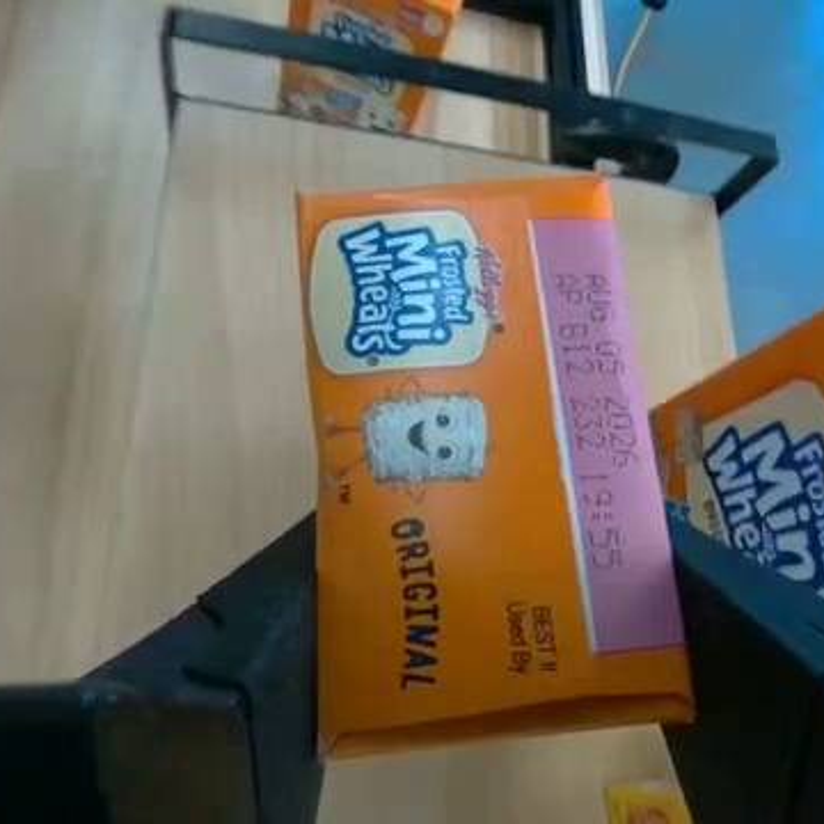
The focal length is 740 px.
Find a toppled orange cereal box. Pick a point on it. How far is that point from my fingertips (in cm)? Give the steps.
Where the fingertips would meet: pixel (494, 539), depth ≈ 10.9 cm
Toppled orange cereal box: pixel (504, 632), depth ≈ 7.8 cm
Forward = object depth − fingertip depth = 7.8 − 10.9 = -3.1 cm
Right of the fingertips ≈ -0.2 cm
Down from the fingertips ≈ 0.5 cm
Distance = √(forward² + right² + down²) = √((-3.1)² + (-0.2)² + 0.5²) = 3.1 cm
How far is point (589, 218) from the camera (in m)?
0.096
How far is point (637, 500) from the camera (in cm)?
8.4
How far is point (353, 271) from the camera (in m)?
0.091
